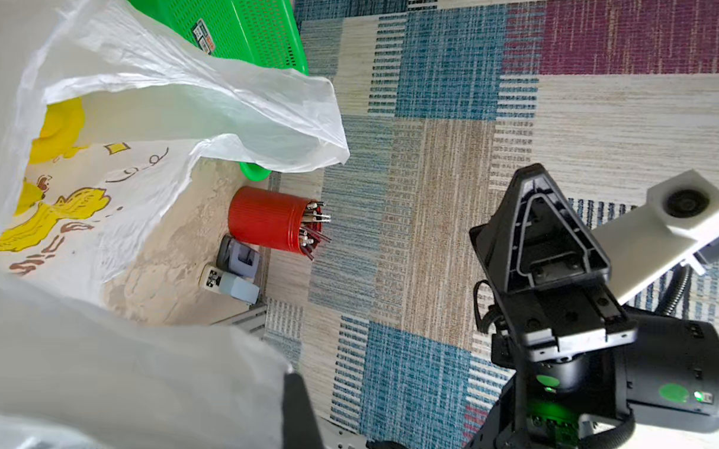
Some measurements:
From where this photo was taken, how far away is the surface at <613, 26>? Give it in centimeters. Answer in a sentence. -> The surface at <613, 26> sits 72.3cm from the camera.
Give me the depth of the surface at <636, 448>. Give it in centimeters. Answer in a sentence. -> The camera sees the surface at <636, 448> at a depth of 74.2cm.
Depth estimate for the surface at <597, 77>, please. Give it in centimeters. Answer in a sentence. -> By my estimate, the surface at <597, 77> is 73.3cm from the camera.
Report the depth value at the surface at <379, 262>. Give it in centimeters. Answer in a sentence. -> The distance from the camera to the surface at <379, 262> is 86.8cm.
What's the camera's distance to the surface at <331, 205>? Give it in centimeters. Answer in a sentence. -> The surface at <331, 205> sits 90.5cm from the camera.
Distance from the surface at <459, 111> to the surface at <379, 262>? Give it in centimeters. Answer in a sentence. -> Between the surface at <379, 262> and the surface at <459, 111>, the distance is 32.7cm.
